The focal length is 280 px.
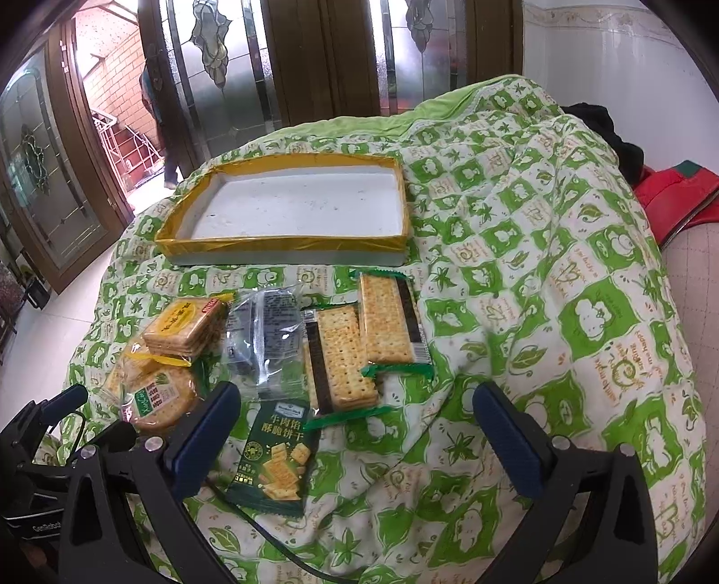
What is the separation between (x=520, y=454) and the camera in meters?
0.06

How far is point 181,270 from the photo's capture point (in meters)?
0.29

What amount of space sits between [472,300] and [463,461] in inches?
5.44

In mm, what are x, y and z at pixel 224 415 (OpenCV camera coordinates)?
(-49, 42, 88)

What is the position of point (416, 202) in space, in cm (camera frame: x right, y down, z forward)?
(7.6, -12.8, 33.6)

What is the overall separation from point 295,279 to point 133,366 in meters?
0.18

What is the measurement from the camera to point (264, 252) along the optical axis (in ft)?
0.87

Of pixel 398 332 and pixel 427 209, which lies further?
pixel 427 209

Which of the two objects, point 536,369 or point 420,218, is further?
point 420,218

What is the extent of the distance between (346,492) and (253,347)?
0.12 m

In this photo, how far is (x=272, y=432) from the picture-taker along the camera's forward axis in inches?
6.86

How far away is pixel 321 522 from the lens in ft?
0.41

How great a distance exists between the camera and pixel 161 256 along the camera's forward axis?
1.017ft

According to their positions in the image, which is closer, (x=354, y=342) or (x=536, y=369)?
(x=536, y=369)

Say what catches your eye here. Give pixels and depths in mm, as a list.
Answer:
- dark green pack (274, 458): 160 mm

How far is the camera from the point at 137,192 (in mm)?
2136

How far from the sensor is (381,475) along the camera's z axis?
0.517 ft

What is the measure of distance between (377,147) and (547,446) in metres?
0.44
